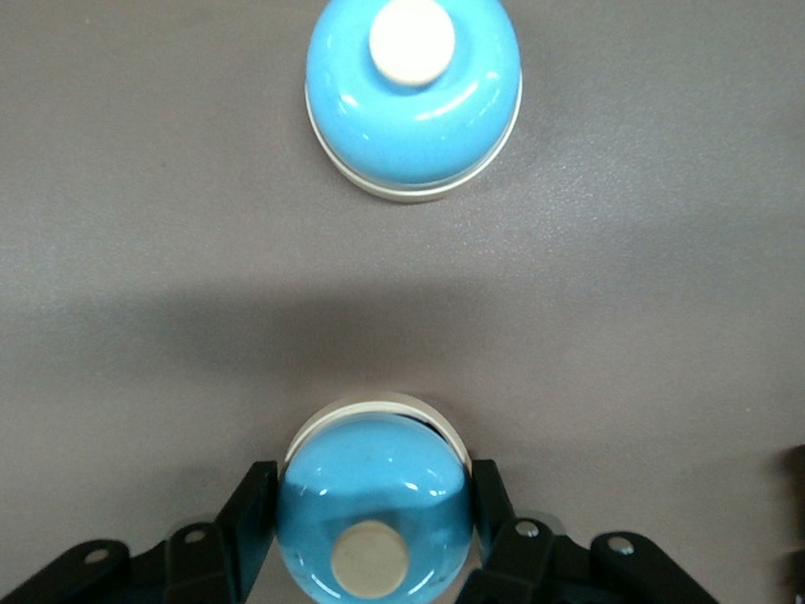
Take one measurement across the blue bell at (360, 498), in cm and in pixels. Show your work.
Real size ≈ 5.5 cm
Edge pixels: (278, 498), (471, 498)
Apparent size = 471 - 278 = 193 px
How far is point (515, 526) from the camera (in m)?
0.11
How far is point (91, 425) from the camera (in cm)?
16.2
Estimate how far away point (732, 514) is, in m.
0.16
